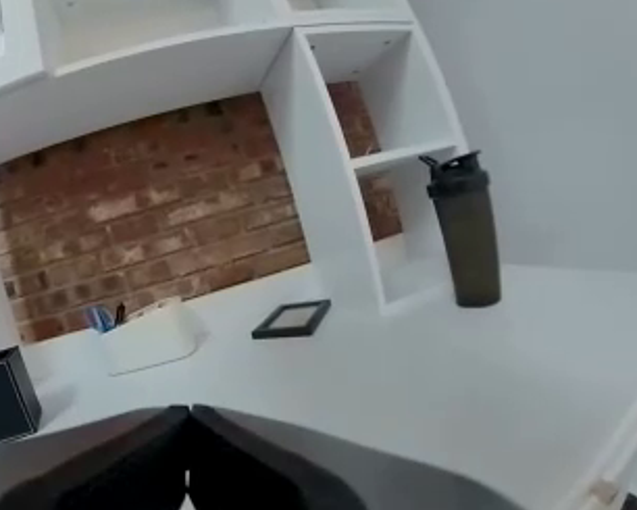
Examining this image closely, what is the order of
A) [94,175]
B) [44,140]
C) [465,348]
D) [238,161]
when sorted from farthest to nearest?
[238,161] → [94,175] → [44,140] → [465,348]

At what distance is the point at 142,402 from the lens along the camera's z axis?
1.194 feet

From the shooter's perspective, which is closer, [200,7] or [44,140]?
[44,140]

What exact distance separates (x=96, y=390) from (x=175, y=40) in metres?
0.584

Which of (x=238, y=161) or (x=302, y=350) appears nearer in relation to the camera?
(x=302, y=350)

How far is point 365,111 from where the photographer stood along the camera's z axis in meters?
0.876

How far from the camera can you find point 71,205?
0.553 metres

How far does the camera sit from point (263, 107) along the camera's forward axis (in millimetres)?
750

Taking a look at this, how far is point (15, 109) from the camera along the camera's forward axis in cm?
31.5

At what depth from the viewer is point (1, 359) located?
9.98 inches

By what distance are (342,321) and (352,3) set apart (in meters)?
0.693

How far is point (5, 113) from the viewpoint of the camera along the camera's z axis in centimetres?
30.7

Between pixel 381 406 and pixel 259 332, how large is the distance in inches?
11.17

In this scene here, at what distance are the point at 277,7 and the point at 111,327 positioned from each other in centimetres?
66.0

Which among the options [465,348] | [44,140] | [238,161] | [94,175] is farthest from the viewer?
[238,161]

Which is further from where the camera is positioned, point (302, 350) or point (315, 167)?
point (315, 167)

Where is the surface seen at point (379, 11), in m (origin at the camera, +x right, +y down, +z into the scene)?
(0.152, -0.458, 0.554)

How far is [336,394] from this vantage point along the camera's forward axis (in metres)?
0.346

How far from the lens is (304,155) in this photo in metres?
0.604

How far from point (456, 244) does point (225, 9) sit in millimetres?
664

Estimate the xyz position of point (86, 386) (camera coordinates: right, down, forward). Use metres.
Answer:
(-0.381, 0.238, 0.417)

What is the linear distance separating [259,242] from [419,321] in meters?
0.411

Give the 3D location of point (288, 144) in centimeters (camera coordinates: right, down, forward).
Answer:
(-5.3, -22.8, 64.5)
